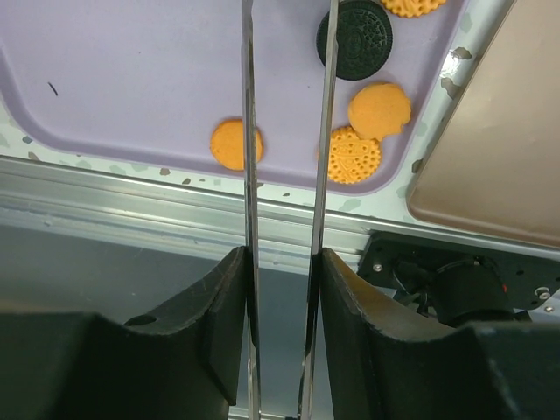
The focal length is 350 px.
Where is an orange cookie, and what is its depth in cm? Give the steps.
Position in the image: (380, 108)
Endpoints: (354, 130), (404, 93)
Apparent size = sqrt((404 - 354)^2 + (130 - 93)^2) = 62 px
Physical size ≈ 3.9 cm
Depth = focal length * physical size / apparent size = 350 * 3.9 / 62 = 22.0 cm
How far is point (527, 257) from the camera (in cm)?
32.7
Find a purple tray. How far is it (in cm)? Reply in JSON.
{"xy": [127, 80], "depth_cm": 24.9}
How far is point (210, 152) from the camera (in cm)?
28.2
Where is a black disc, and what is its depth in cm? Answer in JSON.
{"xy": [364, 32], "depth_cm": 20.3}
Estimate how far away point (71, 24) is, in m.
0.227
